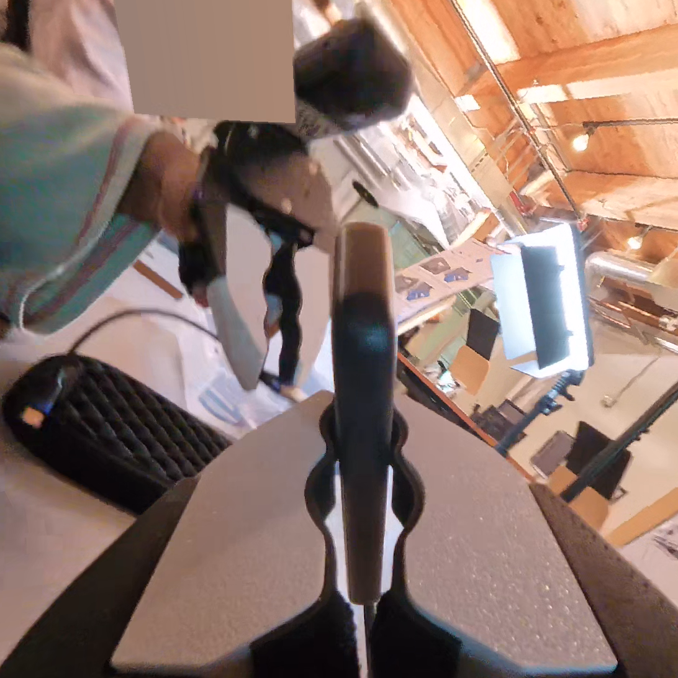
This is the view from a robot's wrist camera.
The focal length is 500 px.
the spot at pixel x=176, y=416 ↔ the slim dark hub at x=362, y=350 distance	314 millimetres
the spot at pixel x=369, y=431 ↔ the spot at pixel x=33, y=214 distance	293 millimetres
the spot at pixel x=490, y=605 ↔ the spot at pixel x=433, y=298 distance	1297 millimetres
